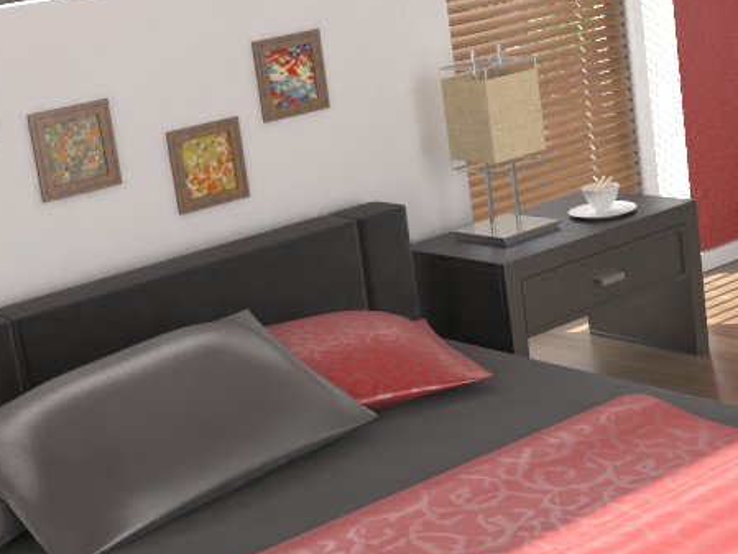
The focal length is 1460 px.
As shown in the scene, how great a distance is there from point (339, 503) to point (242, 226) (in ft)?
3.94

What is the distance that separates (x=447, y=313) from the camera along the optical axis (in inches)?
147

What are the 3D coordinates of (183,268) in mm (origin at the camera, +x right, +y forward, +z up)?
(-420, 3282, 19)

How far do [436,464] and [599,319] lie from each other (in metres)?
1.72

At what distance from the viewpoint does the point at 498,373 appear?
3086 millimetres

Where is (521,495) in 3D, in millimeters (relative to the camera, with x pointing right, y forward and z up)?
(246, 2384, -353)

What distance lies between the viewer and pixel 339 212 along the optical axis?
144 inches

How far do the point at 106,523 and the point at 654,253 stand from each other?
6.22ft

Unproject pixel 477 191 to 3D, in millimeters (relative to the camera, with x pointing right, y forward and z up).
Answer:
(326, 4414, 259)

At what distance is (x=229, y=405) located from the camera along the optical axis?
2672mm

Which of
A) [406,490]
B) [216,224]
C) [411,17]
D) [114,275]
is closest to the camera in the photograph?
[406,490]

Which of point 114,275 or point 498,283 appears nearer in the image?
point 114,275

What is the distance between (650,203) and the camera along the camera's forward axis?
3947 mm

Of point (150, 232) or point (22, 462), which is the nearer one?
point (22, 462)

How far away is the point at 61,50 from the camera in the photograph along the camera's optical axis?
323cm

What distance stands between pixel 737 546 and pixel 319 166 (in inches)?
73.5

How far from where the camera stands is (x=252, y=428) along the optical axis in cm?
266

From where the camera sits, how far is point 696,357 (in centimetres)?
398

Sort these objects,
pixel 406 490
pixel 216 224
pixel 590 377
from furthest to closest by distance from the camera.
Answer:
pixel 216 224 > pixel 590 377 > pixel 406 490

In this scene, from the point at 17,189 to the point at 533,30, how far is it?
6.16 feet

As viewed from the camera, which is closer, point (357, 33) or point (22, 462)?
point (22, 462)

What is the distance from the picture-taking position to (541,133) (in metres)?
3.75

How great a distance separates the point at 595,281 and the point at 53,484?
1.70 m
